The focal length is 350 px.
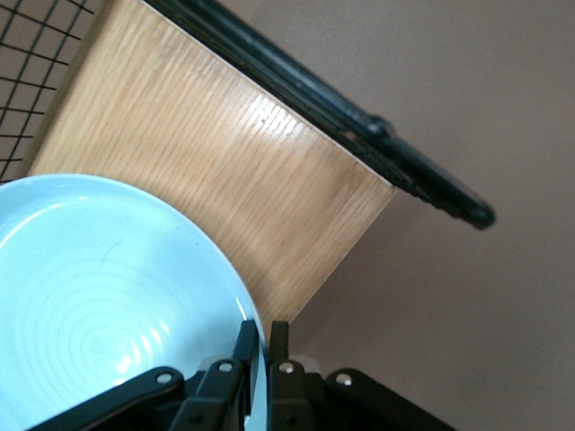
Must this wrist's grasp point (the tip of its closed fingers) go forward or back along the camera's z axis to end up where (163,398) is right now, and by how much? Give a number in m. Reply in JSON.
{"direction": "back", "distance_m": 0.060}

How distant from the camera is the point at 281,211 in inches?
6.26

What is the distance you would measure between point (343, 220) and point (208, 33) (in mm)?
98

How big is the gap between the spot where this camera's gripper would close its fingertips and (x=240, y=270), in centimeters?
3.7

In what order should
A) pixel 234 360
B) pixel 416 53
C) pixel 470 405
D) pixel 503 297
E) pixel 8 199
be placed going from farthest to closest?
pixel 470 405 → pixel 503 297 → pixel 416 53 → pixel 8 199 → pixel 234 360

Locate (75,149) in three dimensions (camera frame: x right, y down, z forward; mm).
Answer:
(-100, -32, 161)

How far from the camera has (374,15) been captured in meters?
0.287

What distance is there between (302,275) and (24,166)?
14.8 cm

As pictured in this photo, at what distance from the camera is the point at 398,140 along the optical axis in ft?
0.208

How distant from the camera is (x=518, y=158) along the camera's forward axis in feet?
0.974

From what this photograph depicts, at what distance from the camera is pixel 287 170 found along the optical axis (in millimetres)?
155

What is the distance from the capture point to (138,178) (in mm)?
161

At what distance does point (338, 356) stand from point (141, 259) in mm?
254

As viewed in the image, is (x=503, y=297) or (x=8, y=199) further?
(x=503, y=297)

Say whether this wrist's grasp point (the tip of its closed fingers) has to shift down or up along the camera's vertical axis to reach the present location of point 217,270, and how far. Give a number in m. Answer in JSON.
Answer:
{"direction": "up", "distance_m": 0.035}

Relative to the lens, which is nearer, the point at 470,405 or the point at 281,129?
the point at 281,129

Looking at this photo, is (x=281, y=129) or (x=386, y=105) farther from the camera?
(x=386, y=105)

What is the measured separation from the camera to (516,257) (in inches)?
12.32

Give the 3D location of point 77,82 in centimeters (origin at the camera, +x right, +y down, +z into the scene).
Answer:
(-9.6, -6.1, 15.6)

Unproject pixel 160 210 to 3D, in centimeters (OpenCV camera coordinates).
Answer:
(-5.7, -0.3, 15.3)

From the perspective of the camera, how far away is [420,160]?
0.211 ft

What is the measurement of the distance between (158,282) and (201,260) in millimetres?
24

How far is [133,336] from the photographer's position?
0.547 feet

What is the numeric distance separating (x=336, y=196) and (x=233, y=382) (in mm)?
86

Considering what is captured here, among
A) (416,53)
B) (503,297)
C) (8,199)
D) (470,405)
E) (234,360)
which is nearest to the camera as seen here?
(234,360)

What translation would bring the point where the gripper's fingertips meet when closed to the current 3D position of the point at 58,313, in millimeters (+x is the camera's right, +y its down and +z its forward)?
(-101, -13, 3)

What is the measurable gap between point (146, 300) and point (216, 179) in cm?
6.6
